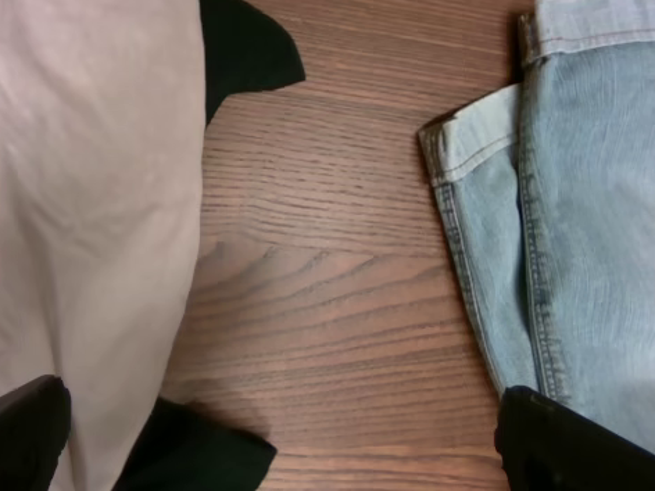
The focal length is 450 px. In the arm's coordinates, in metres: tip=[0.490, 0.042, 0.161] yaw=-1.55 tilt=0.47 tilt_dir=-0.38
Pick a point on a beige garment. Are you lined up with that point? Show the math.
Beige garment: at (24, 93)
Where the gripper would land: (227, 295)
Error right in the picture ≈ -0.094 m
Error up in the picture ≈ 0.097 m
Picture right, in the arm's axes = (cos(yaw), sin(yaw)) = (cos(-1.55), sin(-1.55)) = (0.021, -1.000)
Picture up, in the arm's axes = (-sin(yaw), cos(yaw)) = (1.000, 0.021)
Move = error right × picture right + error up × picture up = -0.094 × (0.021, -1.000) + 0.097 × (1.000, 0.021) = (0.095, 0.096) m
New position = tip + move = (0.490, 0.042) + (0.095, 0.096) = (0.585, 0.138) m
Length of the move = √(0.095² + 0.096²) = 0.135 m
Lined up (within 0.02 m)? 0.135 ≥ 0.02, so no
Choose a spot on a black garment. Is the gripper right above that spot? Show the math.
Black garment: at (251, 56)
Where the gripper would land: (227, 295)
Error right in the picture ≈ 0.012 m
Error up in the picture ≈ 0.134 m
Picture right, in the arm's axes = (cos(yaw), sin(yaw)) = (cos(-1.55), sin(-1.55)) = (0.021, -1.000)
Picture up, in the arm's axes = (-sin(yaw), cos(yaw)) = (1.000, 0.021)
Move = error right × picture right + error up × picture up = 0.012 × (0.021, -1.000) + 0.134 × (1.000, 0.021) = (0.134, -0.009) m
New position = tip + move = (0.490, 0.042) + (0.134, -0.009) = (0.624, 0.033) m
Length of the move = √(0.134² + (-0.009)²) = 0.134 m
Lined up (within 0.02 m)? 0.134 ≥ 0.02, so no
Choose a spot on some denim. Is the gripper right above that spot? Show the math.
Denim: at (600, 312)
Where the gripper would land: (227, 295)
Error right in the picture ≈ 0.256 m
Error up in the picture ≈ -0.017 m
Picture right, in the arm's axes = (cos(yaw), sin(yaw)) = (cos(-1.55), sin(-1.55)) = (0.021, -1.000)
Picture up, in the arm's axes = (-sin(yaw), cos(yaw)) = (1.000, 0.021)
Move = error right × picture right + error up × picture up = 0.256 × (0.021, -1.000) + (-0.017) × (1.000, 0.021) = (-0.012, -0.256) m
New position = tip + move = (0.490, 0.042) + (-0.012, -0.256) = (0.478, -0.214) m
Length of the move = √((-0.012)² + (-0.256)²) = 0.256 m
Lined up (within 0.02 m)? 0.256 ≥ 0.02, so no
